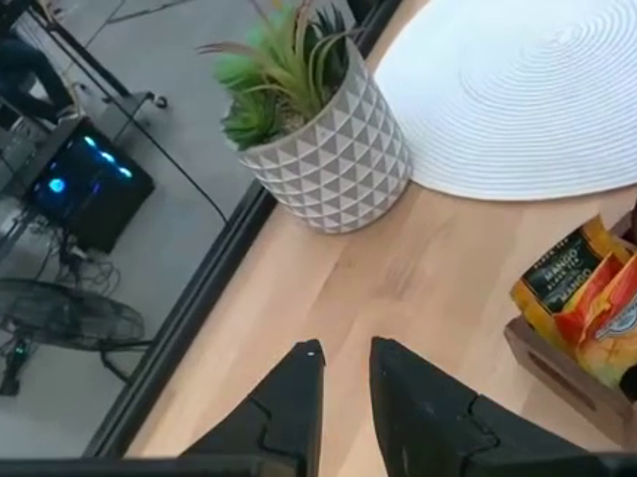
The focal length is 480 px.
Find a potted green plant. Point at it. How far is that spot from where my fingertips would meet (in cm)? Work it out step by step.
Where the fingertips would meet: at (341, 351), depth ≈ 11.0 cm
Potted green plant: at (311, 126), depth ≈ 34.7 cm
Ahead = object depth − fingertip depth = 34.7 − 11.0 = 23.7 cm
Right of the fingertips ≈ 0.0 cm
Down from the fingertips ≈ -12.3 cm
Straight-line distance = √(ahead² + right² + down²) = √(23.7² + 0.0² + (-12.3)²) = 26.7 cm
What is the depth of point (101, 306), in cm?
176.8
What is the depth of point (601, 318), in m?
0.23
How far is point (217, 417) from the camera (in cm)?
41.2
